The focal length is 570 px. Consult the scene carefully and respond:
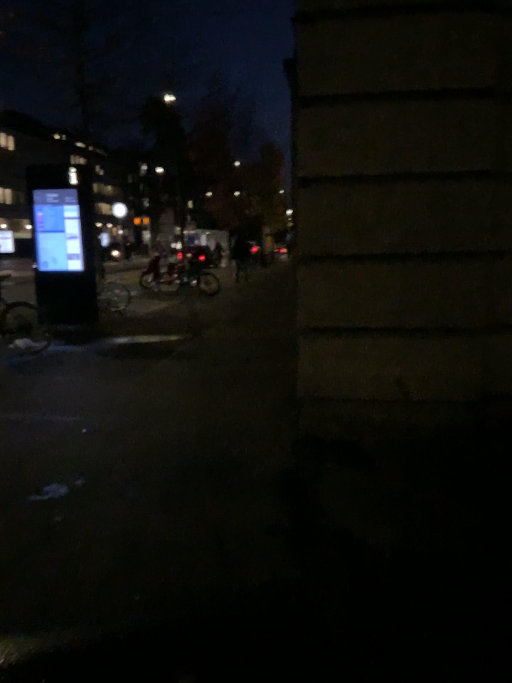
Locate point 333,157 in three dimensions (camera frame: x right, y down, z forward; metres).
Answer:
(0.52, -1.17, 3.79)

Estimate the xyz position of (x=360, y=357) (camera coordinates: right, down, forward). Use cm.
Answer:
(73, 16, 398)

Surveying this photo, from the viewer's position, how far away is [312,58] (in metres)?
3.67

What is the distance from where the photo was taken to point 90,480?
3.37 meters

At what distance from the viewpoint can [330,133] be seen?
375cm

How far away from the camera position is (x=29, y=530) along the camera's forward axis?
2758 mm

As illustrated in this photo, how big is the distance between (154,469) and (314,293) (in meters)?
1.56

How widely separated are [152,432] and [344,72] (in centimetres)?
281

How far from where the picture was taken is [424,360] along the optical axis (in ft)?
12.9

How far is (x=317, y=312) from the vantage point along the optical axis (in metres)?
3.94

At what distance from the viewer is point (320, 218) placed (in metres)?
3.84

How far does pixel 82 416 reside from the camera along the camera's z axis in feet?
15.1

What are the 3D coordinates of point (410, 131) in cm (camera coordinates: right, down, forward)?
(100, -130, 367)

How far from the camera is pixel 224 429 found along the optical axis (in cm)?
433
